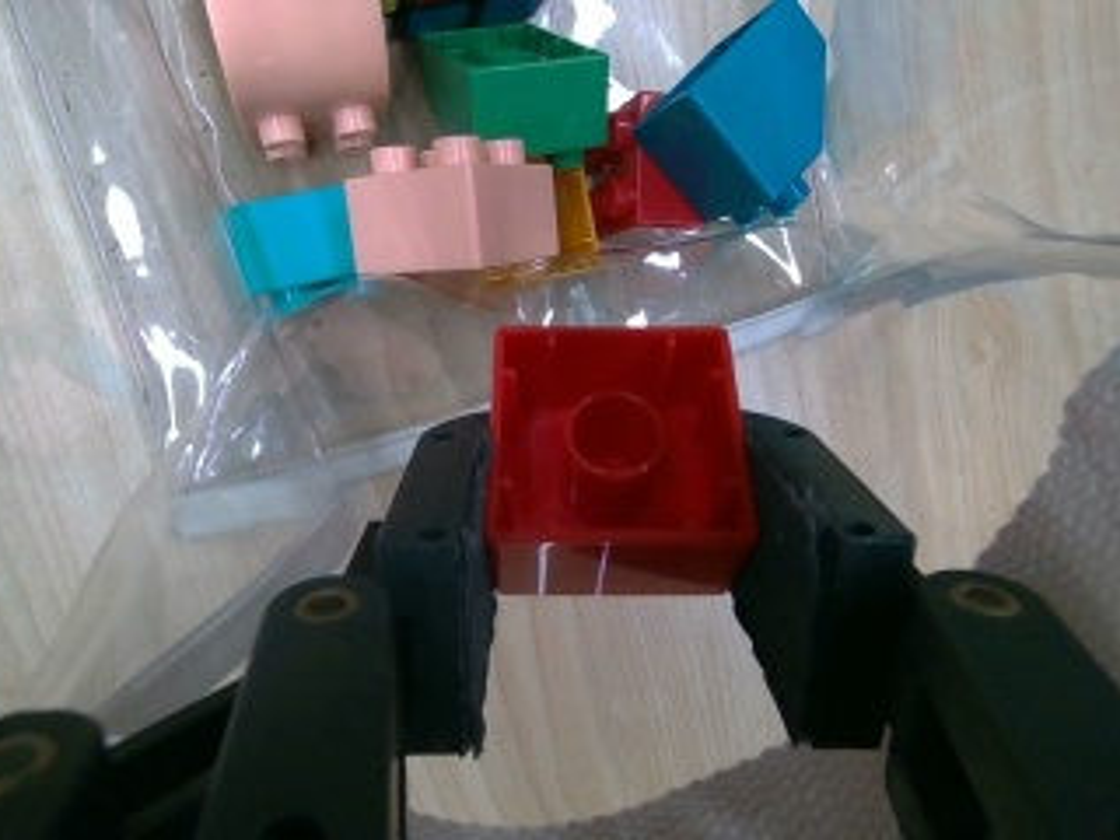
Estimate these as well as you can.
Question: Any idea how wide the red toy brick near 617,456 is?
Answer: The width across the red toy brick near 617,456 works out to 3.0 centimeters.

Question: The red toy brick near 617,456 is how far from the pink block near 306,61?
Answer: The distance of the pink block near 306,61 from the red toy brick near 617,456 is about 10.8 centimeters.

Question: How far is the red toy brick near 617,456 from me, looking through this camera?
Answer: The red toy brick near 617,456 appears at a camera distance of 9.4 centimeters.

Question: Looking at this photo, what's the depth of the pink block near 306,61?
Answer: Relative to the camera, the pink block near 306,61 sits at a depth of 14.9 centimeters.

